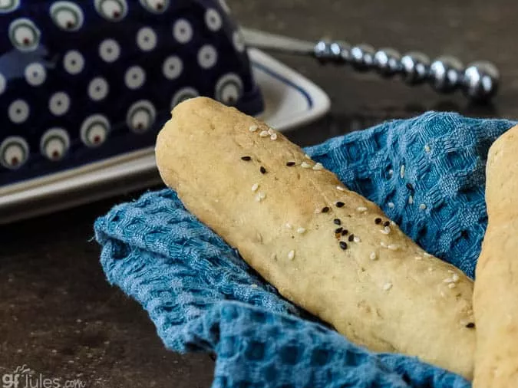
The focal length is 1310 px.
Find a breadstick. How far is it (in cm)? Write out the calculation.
Position in the image: (317, 236)
Endpoints: (167, 123), (471, 356)
Apparent span = sqrt((471 - 167)**2 + (356 - 123)**2) = 383 px
True span ~ 12.5 cm
Depth = focal length * true span / apparent span = 1310 * 12.5 / 383 = 42.8 cm
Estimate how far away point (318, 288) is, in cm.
41.9
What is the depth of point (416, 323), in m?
0.401
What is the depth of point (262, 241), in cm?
43.1
